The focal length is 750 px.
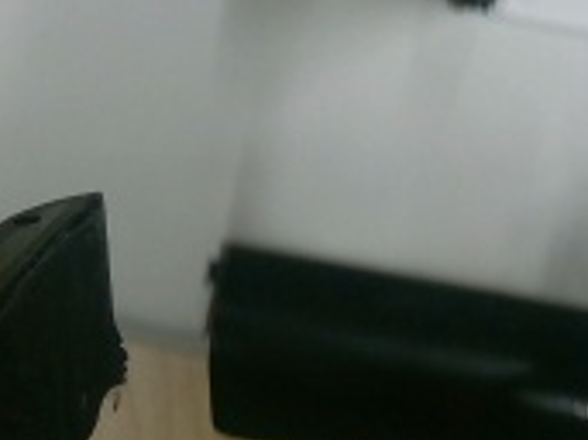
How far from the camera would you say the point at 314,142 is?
0.130 meters

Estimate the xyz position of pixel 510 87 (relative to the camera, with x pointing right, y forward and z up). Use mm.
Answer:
(37, 126, 23)

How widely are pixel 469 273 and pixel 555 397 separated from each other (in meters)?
0.024

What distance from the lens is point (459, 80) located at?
12.7 centimetres

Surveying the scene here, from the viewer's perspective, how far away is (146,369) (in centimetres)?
28.2

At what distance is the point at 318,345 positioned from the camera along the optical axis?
124 millimetres

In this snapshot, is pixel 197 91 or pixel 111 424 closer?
pixel 197 91

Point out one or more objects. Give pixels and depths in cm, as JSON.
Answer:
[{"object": "white lid", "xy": [173, 63], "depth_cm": 13.2}]

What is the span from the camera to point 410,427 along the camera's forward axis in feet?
0.410

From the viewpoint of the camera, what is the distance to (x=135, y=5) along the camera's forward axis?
0.436 feet

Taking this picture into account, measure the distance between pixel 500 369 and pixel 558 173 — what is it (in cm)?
3.5

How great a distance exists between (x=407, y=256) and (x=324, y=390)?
0.027m

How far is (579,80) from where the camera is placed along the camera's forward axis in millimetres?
124

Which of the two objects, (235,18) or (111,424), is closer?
(235,18)

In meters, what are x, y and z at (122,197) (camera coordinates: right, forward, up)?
(-0.030, 0.134, 0.004)

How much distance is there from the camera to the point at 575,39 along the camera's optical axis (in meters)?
0.124

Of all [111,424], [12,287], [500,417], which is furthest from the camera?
[111,424]

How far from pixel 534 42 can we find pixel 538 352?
52 mm
